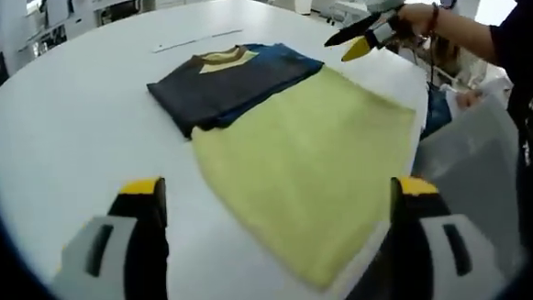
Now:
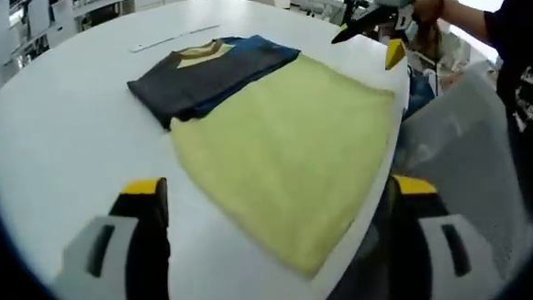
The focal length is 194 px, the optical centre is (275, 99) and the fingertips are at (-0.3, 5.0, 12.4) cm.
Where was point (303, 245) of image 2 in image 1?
[318, 259]
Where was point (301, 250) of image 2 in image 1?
[315, 264]
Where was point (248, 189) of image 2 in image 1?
[267, 201]
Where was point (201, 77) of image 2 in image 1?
[224, 85]
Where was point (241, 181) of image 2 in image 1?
[261, 193]
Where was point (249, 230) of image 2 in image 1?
[267, 244]
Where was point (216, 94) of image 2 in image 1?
[239, 103]
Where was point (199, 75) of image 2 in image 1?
[222, 82]
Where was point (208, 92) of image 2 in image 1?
[231, 101]
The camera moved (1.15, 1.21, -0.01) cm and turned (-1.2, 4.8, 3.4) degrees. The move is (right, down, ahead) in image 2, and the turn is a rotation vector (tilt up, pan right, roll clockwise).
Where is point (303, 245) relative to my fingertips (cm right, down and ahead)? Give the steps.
Match in image 1: (318, 259)
Lens distortion: too large to triangulate
Depth by eye ≈ 13.8 cm
Right of the camera ≈ 2.5 cm
Down from the camera ≈ 13.3 cm
From the fingertips = (right, down, depth) − fingertips = (2.5, 13.3, 13.8) − (-0.3, 5.0, 12.4) = (2.8, 8.3, 1.4) cm
Between the fingers? no
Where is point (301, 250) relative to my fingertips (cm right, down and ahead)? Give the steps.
Match in image 1: (315, 264)
Lens distortion: too large to triangulate
Depth by eye ≈ 13.4 cm
Right of the camera ≈ 2.3 cm
Down from the camera ≈ 13.6 cm
From the fingertips = (right, down, depth) − fingertips = (2.3, 13.6, 13.4) − (-0.3, 5.0, 12.4) = (2.6, 8.6, 1.0) cm
Between the fingers? no
